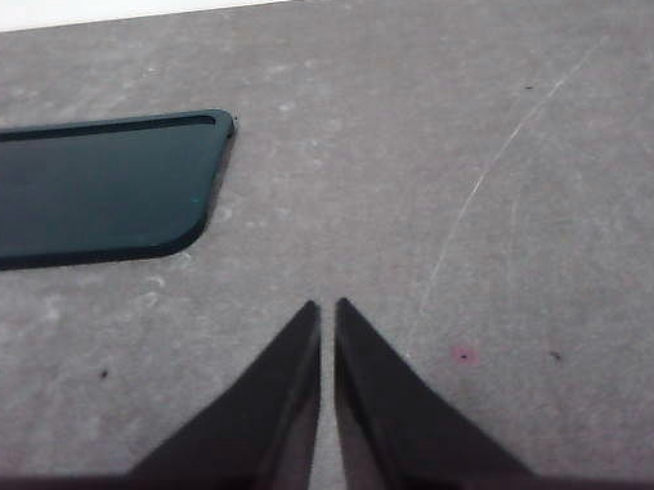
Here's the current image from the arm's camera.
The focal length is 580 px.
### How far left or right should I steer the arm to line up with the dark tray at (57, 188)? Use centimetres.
Left 18.0 cm.

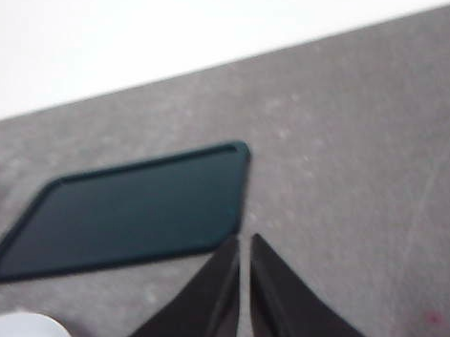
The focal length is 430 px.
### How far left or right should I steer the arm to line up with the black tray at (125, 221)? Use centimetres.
Left 11.7 cm.

